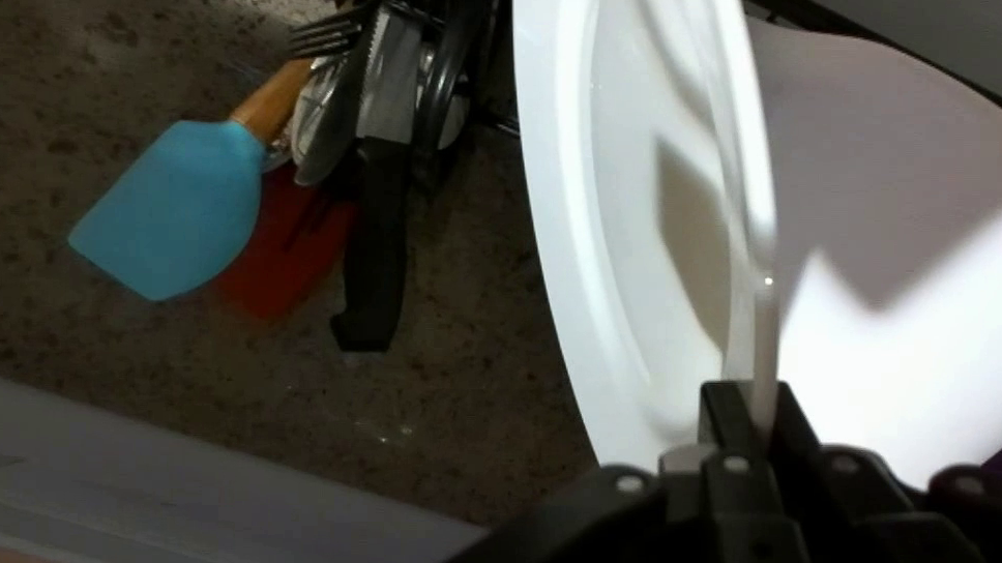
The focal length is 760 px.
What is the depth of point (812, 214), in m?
0.271
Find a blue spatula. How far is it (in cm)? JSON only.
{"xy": [165, 230], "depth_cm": 34.9}
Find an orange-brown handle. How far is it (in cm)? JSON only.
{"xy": [261, 113], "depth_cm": 38.7}
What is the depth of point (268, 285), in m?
0.434
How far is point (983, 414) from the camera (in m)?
0.309
